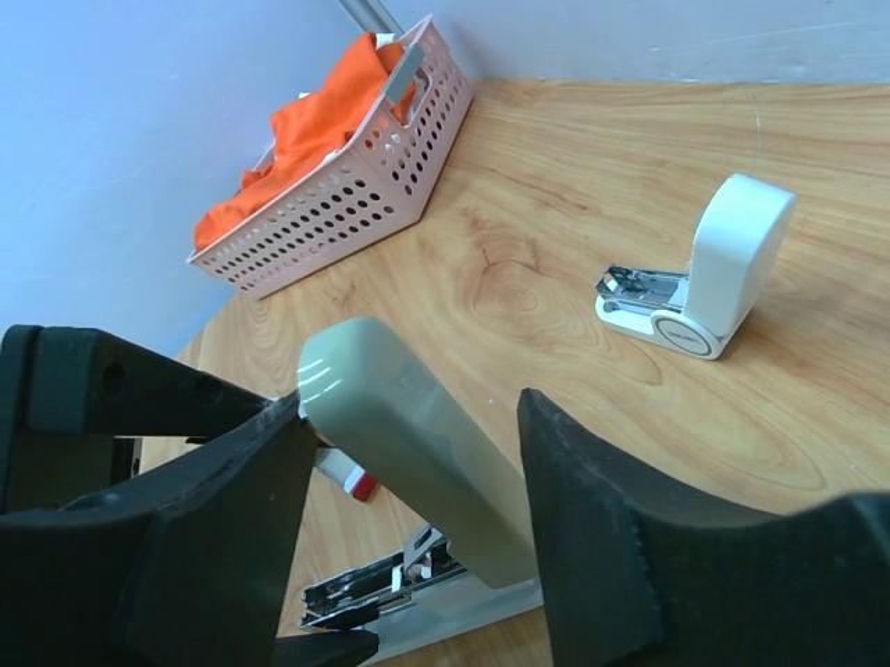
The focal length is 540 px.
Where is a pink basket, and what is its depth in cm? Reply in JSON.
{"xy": [369, 193], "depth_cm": 42.1}
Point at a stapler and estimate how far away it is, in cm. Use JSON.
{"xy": [690, 313], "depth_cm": 17.3}
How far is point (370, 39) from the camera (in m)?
0.486
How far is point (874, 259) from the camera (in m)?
0.173
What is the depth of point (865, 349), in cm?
15.8
